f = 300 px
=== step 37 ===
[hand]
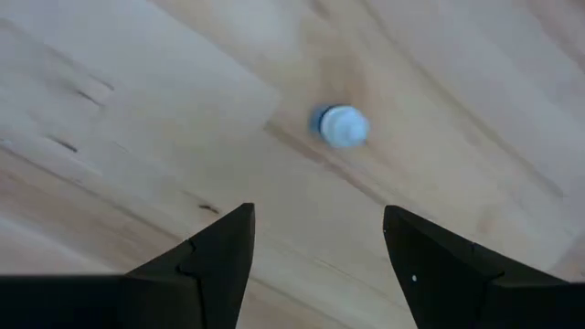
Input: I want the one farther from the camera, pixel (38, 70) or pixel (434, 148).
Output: pixel (434, 148)
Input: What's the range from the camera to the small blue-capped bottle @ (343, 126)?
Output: 145 millimeters
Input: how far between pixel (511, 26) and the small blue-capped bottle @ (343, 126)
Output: 105 millimeters
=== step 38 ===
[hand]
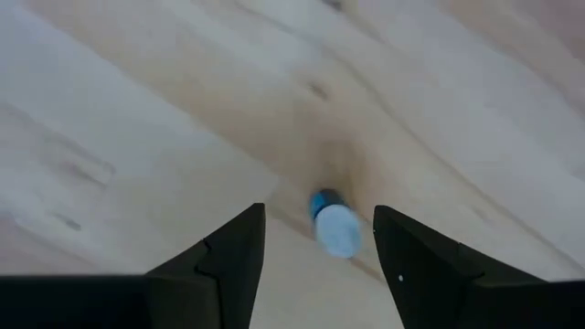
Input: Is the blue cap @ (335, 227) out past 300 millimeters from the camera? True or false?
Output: false
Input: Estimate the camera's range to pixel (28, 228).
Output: 141 millimeters
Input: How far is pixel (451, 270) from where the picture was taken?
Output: 62 millimeters
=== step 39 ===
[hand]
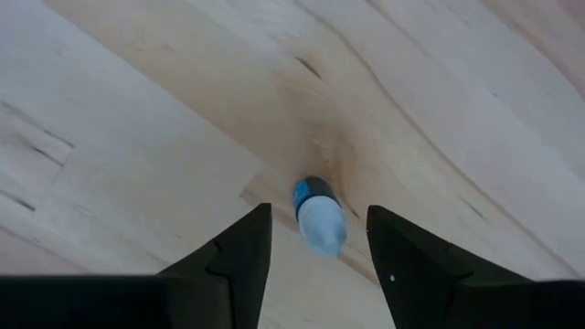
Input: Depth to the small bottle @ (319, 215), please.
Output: 111 millimeters
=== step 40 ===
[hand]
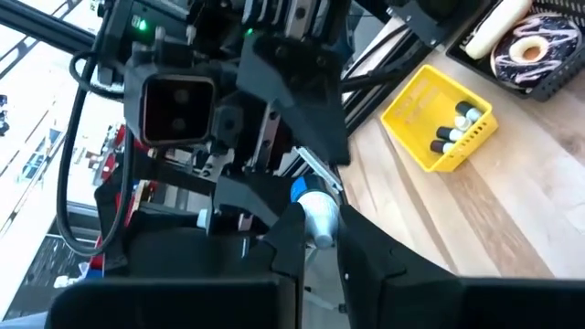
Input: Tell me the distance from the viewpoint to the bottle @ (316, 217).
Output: 102 millimeters
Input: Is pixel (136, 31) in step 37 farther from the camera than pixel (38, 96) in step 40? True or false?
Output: false
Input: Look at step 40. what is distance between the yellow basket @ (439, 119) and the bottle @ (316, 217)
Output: 446 millimeters
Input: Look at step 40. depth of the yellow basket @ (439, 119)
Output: 476 millimeters
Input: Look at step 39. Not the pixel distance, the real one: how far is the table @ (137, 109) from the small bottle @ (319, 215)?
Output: 83 millimeters
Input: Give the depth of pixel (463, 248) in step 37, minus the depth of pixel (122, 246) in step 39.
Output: -63 millimeters
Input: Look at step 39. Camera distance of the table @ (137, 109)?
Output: 119 millimeters
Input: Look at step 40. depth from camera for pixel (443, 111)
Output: 471 millimeters
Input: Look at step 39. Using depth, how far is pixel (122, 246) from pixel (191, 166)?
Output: 50 millimeters
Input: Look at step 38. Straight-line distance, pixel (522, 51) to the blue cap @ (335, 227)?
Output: 116 millimeters
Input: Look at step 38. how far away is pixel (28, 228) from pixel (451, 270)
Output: 178 millimeters
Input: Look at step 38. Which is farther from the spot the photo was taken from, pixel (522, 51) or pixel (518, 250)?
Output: pixel (518, 250)
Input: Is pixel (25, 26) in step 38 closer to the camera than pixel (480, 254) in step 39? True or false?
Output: true
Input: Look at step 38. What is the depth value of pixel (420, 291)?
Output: 74 millimeters
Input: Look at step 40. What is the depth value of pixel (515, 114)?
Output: 387 millimeters
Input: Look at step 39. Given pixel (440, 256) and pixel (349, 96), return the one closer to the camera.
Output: pixel (440, 256)
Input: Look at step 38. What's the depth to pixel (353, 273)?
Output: 153 millimeters
